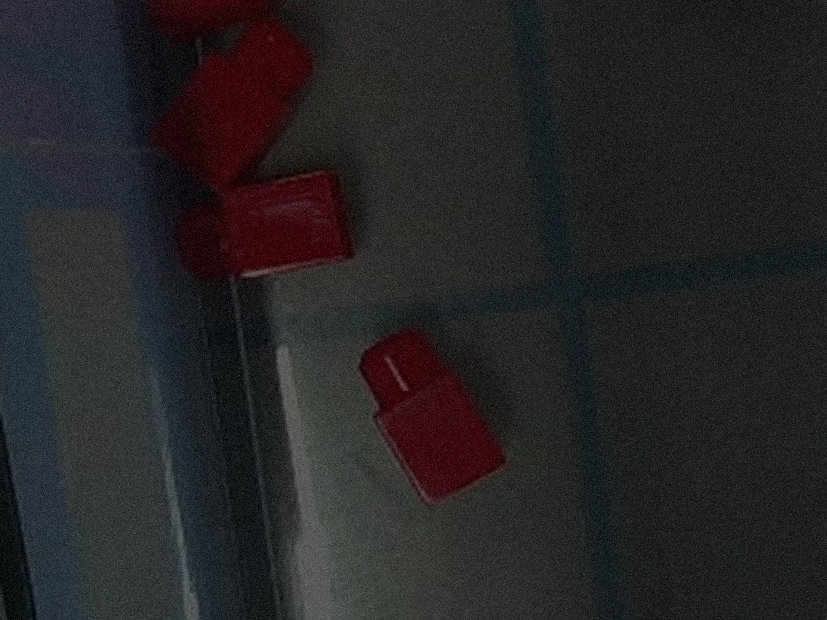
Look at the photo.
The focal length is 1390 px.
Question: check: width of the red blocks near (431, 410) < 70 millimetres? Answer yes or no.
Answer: Yes.

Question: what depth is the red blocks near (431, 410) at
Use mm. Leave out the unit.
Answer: 470

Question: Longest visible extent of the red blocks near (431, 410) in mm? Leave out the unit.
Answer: 57

